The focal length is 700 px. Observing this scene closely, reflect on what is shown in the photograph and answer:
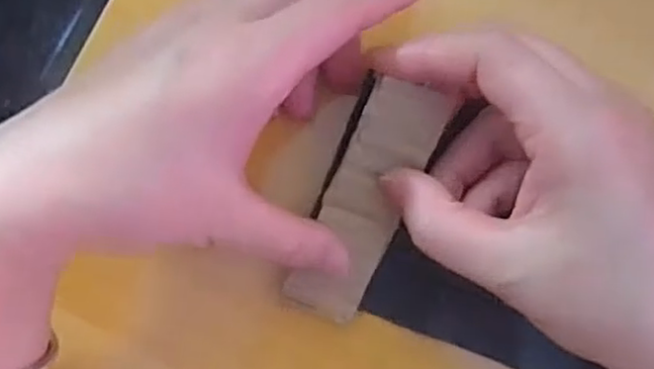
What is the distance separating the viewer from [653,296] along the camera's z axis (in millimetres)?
194

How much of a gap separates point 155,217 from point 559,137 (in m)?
0.116

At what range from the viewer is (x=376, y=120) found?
23.4cm

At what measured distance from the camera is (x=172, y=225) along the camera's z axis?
7.87 inches

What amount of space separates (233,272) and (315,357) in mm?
43

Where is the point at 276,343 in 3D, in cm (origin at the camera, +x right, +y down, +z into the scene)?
(-1.8, 5.8, 25.3)

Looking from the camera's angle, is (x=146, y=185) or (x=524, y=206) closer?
(x=146, y=185)

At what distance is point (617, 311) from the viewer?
0.648 feet

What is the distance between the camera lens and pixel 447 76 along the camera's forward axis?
8.46 inches

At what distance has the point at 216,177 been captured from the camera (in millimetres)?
201

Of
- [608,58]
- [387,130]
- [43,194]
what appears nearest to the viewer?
[43,194]

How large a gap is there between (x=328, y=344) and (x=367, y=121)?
8.2cm

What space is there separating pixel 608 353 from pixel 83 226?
154mm

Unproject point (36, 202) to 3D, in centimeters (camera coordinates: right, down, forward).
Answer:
(-7.5, 0.5, 18.0)

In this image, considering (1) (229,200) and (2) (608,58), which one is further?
(2) (608,58)

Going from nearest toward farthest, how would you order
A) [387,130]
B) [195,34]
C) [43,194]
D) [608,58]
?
[43,194]
[195,34]
[387,130]
[608,58]

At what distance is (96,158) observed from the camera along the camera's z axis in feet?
0.602

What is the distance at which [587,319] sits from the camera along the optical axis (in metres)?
0.203

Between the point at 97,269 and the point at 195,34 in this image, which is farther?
the point at 97,269

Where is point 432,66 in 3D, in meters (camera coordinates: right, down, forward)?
(0.033, -0.037, 0.216)

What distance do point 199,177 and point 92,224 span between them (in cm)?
3.1

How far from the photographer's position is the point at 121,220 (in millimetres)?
192

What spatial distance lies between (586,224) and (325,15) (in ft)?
0.321
